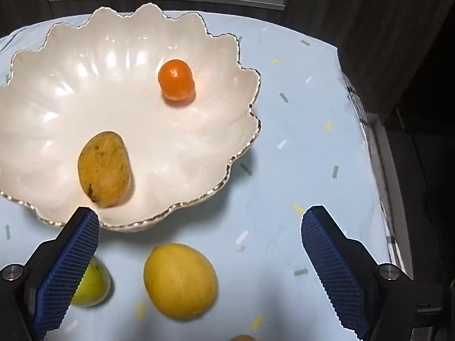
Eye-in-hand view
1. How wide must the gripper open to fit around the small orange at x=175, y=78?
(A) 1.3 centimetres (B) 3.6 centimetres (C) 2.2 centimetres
B
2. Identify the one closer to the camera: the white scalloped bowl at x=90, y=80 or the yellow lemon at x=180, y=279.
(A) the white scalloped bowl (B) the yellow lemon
B
